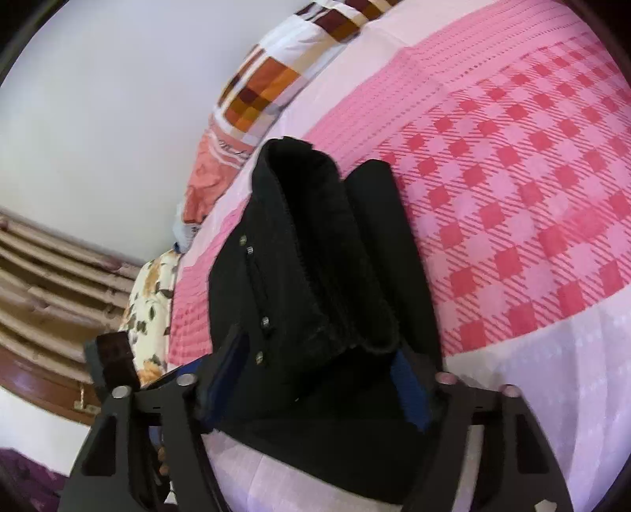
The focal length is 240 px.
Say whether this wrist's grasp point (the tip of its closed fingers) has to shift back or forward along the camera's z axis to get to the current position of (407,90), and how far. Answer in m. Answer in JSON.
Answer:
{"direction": "forward", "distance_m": 0.033}

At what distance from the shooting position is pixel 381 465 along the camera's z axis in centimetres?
9.0

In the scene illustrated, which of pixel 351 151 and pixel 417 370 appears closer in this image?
pixel 417 370

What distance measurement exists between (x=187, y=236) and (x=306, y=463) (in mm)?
761

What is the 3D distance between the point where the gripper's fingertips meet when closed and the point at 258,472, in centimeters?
16.8

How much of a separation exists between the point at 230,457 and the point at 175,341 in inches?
19.48

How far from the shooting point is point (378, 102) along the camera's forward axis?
19.1 centimetres

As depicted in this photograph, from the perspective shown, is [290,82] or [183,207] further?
[183,207]

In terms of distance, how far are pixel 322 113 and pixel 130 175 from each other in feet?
2.556

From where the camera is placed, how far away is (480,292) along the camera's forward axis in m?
0.094

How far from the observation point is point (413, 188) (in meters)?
0.141

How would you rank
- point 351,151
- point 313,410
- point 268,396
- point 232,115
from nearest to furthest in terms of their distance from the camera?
point 313,410
point 268,396
point 351,151
point 232,115

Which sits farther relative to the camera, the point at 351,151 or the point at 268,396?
the point at 351,151

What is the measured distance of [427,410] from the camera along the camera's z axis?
0.063 meters

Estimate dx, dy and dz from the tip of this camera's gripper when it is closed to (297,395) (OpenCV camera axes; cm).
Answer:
(-1.3, 4.8, 1.7)

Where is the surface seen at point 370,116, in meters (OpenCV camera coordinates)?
(0.053, -0.145, 0.195)

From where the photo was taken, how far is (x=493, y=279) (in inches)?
3.54

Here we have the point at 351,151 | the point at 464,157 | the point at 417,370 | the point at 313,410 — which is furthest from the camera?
the point at 351,151

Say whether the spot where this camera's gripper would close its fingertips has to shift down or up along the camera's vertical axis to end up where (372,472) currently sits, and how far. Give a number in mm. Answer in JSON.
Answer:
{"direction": "down", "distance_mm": 70}

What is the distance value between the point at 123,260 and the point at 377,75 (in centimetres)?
144.4

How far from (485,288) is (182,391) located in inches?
5.17

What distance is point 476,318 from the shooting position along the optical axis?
92 millimetres

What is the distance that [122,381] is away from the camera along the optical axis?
0.654ft

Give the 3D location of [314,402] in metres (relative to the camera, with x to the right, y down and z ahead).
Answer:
(0.000, 0.084, 0.137)

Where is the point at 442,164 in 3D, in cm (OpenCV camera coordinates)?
(7.9, -6.4, 12.6)

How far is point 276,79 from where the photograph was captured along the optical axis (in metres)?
0.355

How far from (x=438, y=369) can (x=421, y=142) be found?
144mm
